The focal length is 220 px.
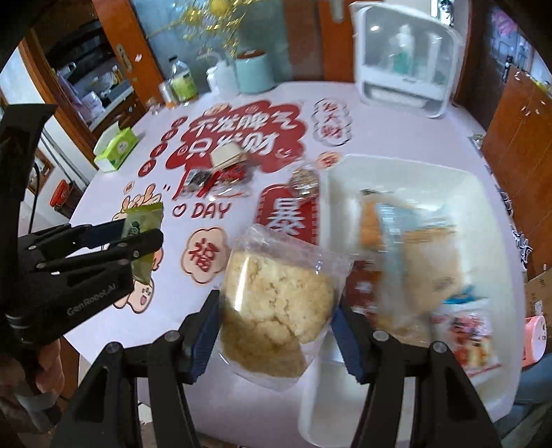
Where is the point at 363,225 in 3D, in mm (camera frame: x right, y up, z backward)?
(107, -1, -248)

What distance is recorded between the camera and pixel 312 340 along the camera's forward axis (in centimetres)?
9.1

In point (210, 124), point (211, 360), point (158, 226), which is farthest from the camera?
point (210, 124)

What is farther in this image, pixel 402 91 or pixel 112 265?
pixel 402 91

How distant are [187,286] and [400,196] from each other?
34.4cm

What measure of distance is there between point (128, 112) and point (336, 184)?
1.79 metres

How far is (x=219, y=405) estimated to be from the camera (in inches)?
7.52

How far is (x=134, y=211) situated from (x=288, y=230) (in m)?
0.20

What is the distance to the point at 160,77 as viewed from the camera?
0.60 metres

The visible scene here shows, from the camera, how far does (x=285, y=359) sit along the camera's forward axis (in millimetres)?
92

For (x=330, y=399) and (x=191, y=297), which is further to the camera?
(x=191, y=297)

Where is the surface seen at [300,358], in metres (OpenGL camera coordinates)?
(0.013, -0.067, -0.092)

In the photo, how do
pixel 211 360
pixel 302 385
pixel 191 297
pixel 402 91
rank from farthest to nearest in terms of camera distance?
1. pixel 402 91
2. pixel 191 297
3. pixel 211 360
4. pixel 302 385

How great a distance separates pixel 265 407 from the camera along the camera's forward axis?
0.611ft

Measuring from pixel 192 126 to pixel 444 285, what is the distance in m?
0.65

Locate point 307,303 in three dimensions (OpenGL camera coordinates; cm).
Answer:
(1.5, -3.6, -9.1)

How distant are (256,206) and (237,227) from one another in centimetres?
4.5

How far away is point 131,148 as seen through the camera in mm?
540

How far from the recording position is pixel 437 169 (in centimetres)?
22.9

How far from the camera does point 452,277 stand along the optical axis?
180 mm

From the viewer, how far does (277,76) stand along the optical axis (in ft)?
2.09

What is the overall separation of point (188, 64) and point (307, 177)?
0.69m

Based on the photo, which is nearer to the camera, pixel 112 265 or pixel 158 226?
pixel 112 265
